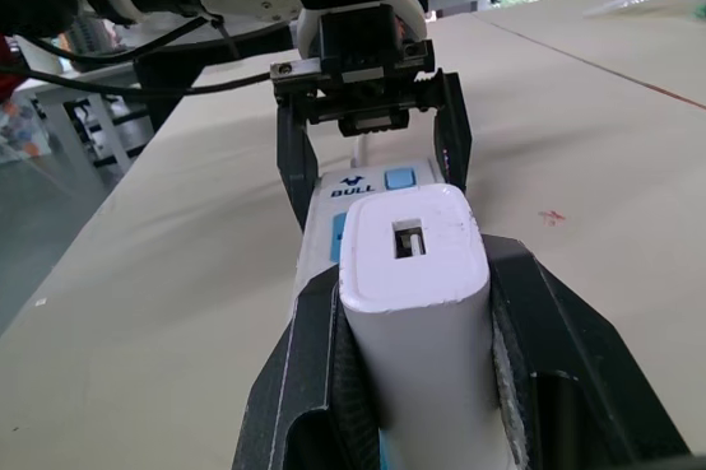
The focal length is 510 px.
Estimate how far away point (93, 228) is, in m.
0.29
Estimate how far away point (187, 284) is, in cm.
22.1
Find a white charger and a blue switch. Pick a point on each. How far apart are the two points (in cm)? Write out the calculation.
White charger: at (414, 273), depth ≈ 7.4 cm
Blue switch: at (398, 177), depth ≈ 20.5 cm
Offset in the image plane ≈ 3.2 cm
Depth offset = 20.5 - 7.4 = 13.1 cm
Straight-line distance = √(offset in the image plane² + depth offset²) = √(3.2² + 13.1²) = 13.5 cm
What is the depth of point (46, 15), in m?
0.26
